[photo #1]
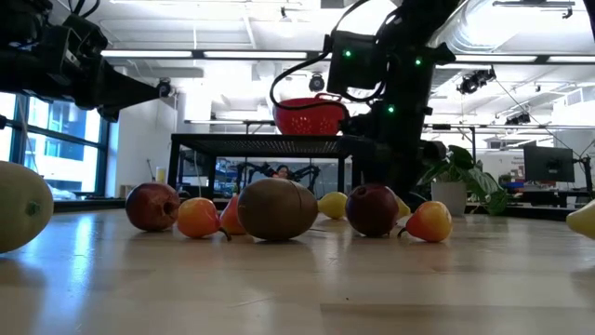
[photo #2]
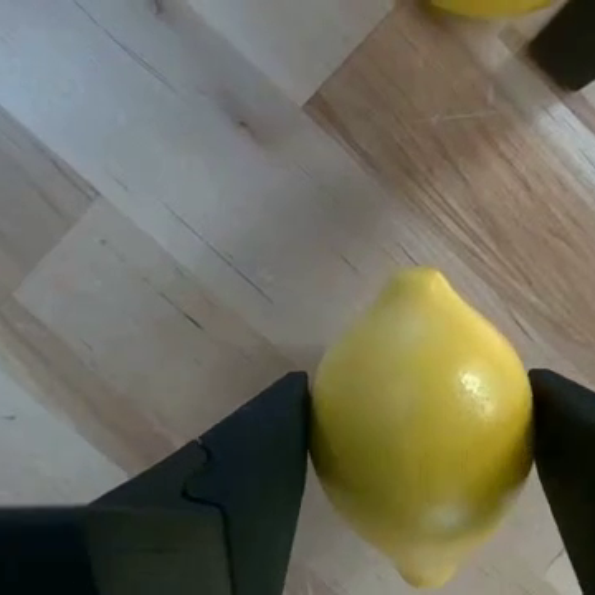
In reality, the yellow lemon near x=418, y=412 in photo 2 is 4 cm wide.
